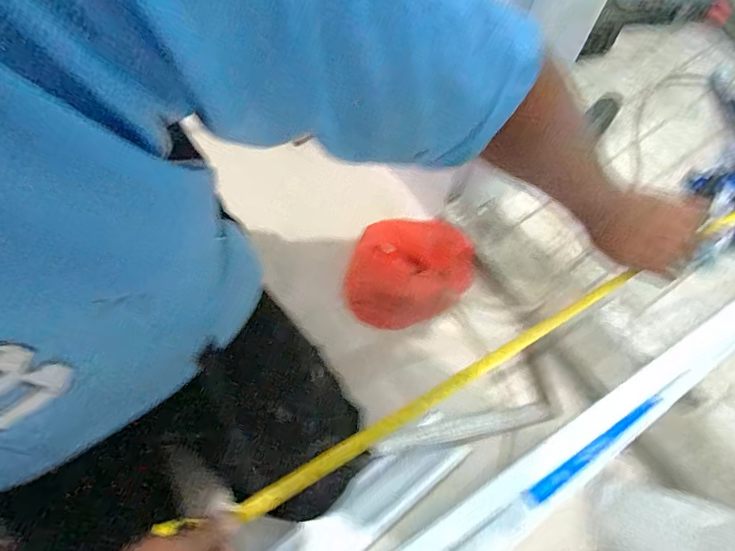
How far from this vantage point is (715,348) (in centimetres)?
68.0

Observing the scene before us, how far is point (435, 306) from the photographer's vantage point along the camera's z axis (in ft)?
2.302

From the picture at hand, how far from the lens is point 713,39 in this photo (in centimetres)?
99.3

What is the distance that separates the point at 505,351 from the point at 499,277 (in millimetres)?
276

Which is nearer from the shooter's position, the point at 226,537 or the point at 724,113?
the point at 226,537

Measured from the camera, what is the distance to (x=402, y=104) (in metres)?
0.242

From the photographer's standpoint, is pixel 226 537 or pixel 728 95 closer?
pixel 226 537

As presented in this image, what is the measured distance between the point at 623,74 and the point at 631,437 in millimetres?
837

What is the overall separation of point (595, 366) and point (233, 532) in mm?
553

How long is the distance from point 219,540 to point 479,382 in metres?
0.451

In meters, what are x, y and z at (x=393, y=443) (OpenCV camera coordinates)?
(0.038, 0.249, 0.645)

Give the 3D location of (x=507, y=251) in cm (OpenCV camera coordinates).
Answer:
(23.9, -4.1, 74.7)

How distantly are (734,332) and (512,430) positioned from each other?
396 millimetres

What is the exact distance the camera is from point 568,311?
50.5cm

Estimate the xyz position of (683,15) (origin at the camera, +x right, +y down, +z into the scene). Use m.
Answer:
(0.720, -0.592, 0.994)

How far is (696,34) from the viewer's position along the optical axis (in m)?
0.992

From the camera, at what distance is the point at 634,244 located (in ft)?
1.572

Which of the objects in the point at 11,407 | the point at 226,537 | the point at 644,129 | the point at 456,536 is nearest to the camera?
the point at 11,407

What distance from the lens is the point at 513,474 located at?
623 millimetres

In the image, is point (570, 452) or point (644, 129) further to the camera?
point (644, 129)

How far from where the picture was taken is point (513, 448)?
2.134ft

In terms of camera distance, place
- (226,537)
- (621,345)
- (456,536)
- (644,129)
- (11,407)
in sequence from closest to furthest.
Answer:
1. (11,407)
2. (226,537)
3. (456,536)
4. (621,345)
5. (644,129)

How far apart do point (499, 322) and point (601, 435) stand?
217mm
